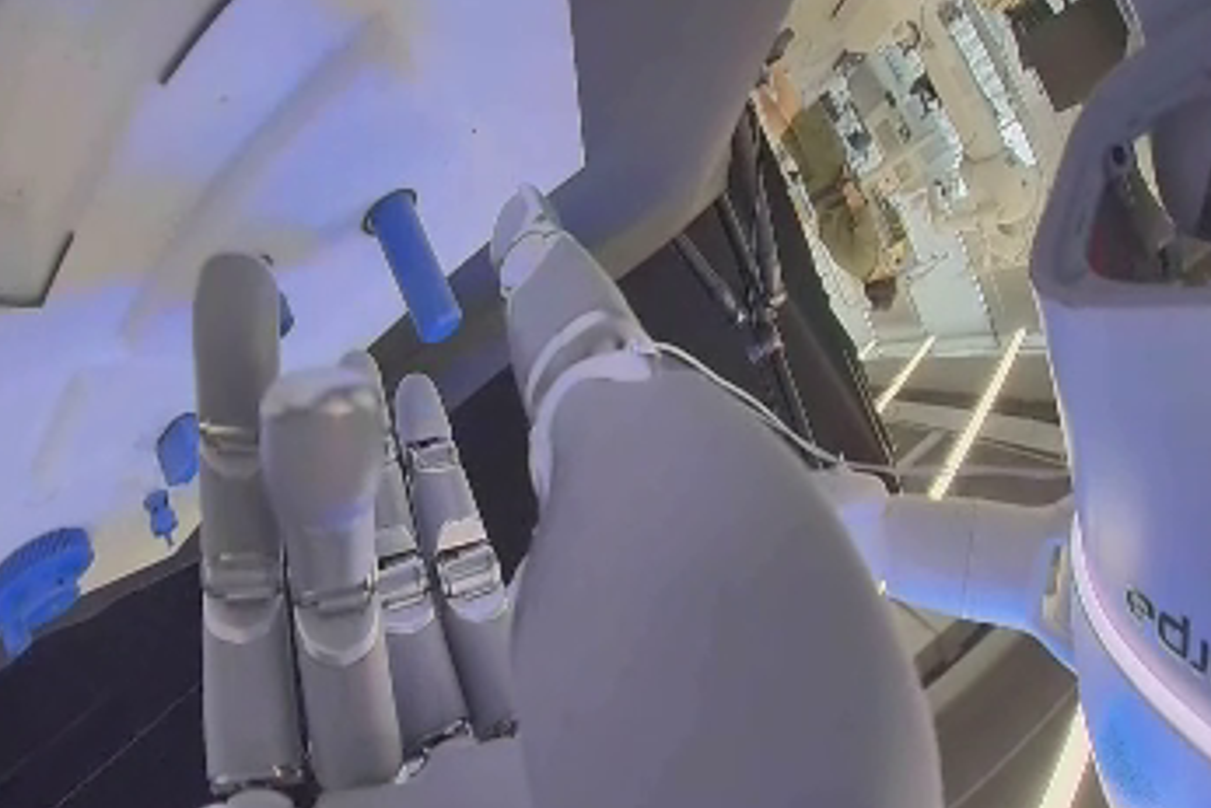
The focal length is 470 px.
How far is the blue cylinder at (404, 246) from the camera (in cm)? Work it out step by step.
True size ≈ 4.5 cm
Edges: (384, 196), (442, 339)
Apparent size = √((442 − 384)² + (339 − 196)²) = 154 px
Distance = focal length × true size / apparent size = 470 × 4.5 / 154 = 13.7 cm
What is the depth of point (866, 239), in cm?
246.4
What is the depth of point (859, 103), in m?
2.576
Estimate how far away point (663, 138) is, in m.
0.279
